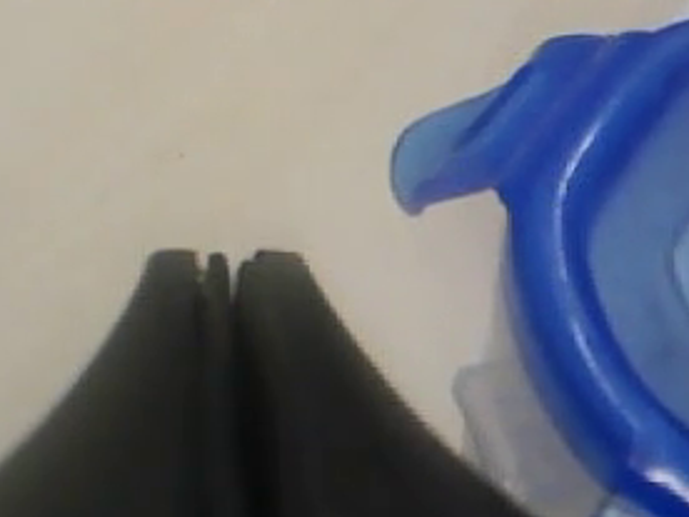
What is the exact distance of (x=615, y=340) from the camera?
0.420 ft

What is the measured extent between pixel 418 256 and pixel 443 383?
0.043 meters

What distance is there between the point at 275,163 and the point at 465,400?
3.79 inches

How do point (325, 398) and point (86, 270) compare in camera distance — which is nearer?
point (325, 398)

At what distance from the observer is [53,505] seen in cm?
7.6

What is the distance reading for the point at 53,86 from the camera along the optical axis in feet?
1.299

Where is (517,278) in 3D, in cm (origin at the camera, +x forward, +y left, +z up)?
(13.5, -1.8, -0.2)

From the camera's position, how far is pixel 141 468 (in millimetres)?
82

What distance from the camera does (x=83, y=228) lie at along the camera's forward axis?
359 mm

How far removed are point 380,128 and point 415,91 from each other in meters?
0.023

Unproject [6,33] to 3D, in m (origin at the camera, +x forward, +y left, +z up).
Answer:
(0.409, 0.116, 0.076)

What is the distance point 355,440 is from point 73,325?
0.858 ft

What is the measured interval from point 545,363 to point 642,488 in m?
0.015

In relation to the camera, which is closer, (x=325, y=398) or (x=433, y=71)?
(x=325, y=398)

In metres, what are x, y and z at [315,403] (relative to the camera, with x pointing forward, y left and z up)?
(0.092, 0.002, -0.010)

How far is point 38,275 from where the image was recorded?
347 millimetres

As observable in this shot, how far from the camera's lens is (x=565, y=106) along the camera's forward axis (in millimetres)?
150

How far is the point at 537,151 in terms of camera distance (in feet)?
0.475

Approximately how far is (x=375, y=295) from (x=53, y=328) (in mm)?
90

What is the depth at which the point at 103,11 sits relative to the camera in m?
0.422
